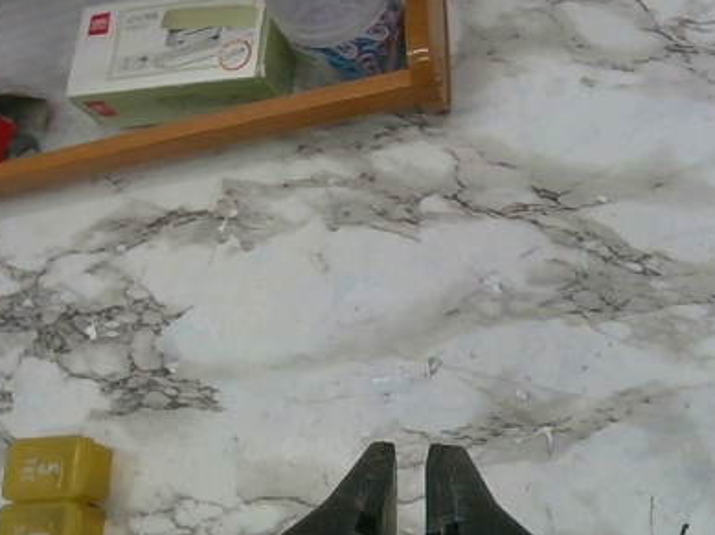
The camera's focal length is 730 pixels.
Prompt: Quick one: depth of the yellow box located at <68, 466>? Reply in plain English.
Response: From the viewpoint of this photo, the yellow box located at <68, 466> is 31.8 cm away.

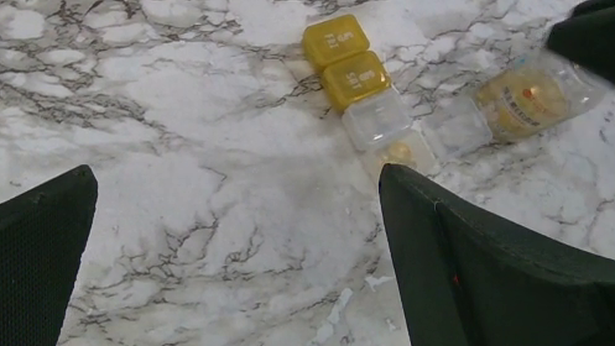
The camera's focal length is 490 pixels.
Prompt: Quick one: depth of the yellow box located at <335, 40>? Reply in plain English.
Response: From the viewpoint of this photo, the yellow box located at <335, 40> is 31.5 cm away.

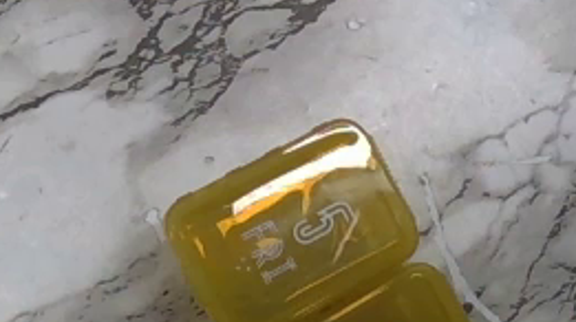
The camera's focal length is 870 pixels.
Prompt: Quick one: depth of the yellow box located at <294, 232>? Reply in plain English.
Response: From the viewpoint of this photo, the yellow box located at <294, 232> is 15.0 cm away.

